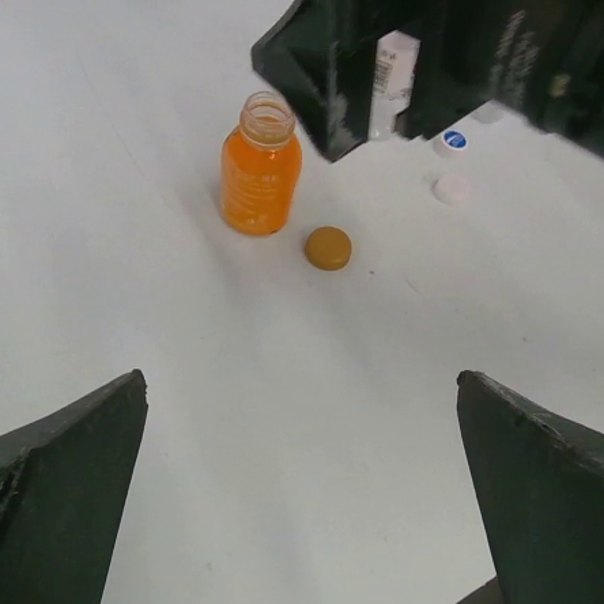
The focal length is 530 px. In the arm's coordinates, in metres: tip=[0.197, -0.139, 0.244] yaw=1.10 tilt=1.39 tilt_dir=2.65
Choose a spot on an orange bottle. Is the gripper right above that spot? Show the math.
Orange bottle: pixel (261, 163)
Going straight down, the gripper lands at: (248, 517)
Gap right in the image ~ -0.008 m (measured in the arm's xy plane; from this camera angle, the point appears right of the landing spot)
Gap up in the image ~ 0.238 m
Image right, in the arm's axes = (cos(yaw), sin(yaw)) = (cos(1.10), sin(1.10)) = (0.454, 0.891)
Image up, in the arm's axes = (-sin(yaw), cos(yaw)) = (-0.891, 0.454)
Move = gap right * image right + gap up * image up = -0.008 * (0.454, 0.891) + 0.238 * (-0.891, 0.454) = (-0.216, 0.101) m
New position = tip + move = (0.197, -0.139) + (-0.216, 0.101) = (-0.019, -0.038) m
Length of the move = sqrt((-0.216)**2 + 0.101**2) = 0.238 m
Lined up (within 0.02 m)? 0.238 >= 0.02, so no
